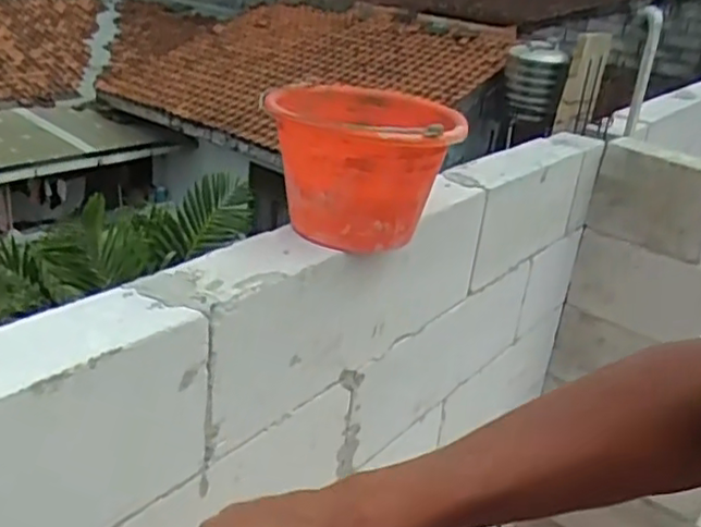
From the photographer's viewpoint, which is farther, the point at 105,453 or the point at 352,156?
the point at 352,156

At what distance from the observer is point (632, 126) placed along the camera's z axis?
1.556 meters

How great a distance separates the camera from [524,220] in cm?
129.0

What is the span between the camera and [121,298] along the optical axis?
0.704 metres

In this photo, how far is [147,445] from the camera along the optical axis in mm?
704

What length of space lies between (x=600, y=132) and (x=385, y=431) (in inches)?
32.01

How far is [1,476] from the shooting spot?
0.581 metres

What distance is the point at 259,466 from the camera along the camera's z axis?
87.2 centimetres

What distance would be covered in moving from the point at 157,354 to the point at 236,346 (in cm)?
10.6

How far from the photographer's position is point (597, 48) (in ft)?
4.782

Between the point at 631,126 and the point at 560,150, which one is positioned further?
the point at 631,126

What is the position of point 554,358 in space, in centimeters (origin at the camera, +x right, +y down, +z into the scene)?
(46.4, 21.7, 165.0)

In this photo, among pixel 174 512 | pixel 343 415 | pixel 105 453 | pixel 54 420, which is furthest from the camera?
pixel 343 415

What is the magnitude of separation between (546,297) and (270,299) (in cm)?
90.5

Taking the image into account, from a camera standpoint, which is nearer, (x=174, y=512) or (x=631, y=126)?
(x=174, y=512)

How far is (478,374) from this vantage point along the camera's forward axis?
135.9cm

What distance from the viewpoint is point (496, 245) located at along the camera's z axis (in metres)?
1.246

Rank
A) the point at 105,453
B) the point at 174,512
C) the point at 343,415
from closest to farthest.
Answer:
the point at 105,453
the point at 174,512
the point at 343,415

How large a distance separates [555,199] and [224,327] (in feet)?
2.728

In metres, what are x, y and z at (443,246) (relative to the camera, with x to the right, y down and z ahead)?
(0.137, -0.025, 1.068)

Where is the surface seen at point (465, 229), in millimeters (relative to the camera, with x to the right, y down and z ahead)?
(177, -53, 1116)

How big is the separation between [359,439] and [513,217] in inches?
18.52

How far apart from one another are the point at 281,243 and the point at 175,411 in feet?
0.761
